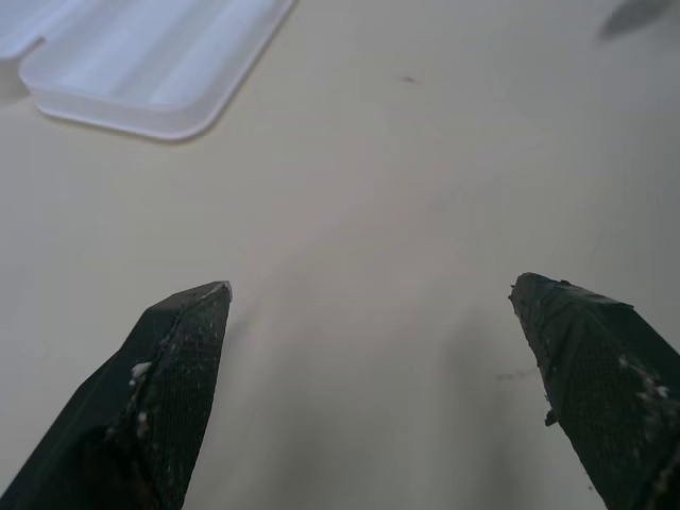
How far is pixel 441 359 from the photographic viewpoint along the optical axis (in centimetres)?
13.5

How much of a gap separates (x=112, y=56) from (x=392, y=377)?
22.2 centimetres

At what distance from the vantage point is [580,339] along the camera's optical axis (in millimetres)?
76

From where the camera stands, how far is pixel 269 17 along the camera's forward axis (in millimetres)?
250

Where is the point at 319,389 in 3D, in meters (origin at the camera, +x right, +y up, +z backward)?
(-0.006, -0.040, -0.128)

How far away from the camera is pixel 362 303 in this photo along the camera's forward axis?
5.78 inches

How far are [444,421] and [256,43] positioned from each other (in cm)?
21.7

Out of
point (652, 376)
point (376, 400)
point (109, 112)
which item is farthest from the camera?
point (109, 112)

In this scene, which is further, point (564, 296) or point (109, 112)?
point (109, 112)

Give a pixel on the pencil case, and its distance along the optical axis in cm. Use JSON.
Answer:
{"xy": [138, 58], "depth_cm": 22.6}

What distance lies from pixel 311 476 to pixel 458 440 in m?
0.043

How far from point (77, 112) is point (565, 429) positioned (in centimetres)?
23.5

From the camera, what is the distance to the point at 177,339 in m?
0.071

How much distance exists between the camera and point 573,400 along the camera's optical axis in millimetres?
76

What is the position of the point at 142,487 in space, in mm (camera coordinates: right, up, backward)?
(-28, -33, -60)

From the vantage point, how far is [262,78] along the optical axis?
0.217 metres

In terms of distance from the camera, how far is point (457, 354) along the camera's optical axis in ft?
0.444
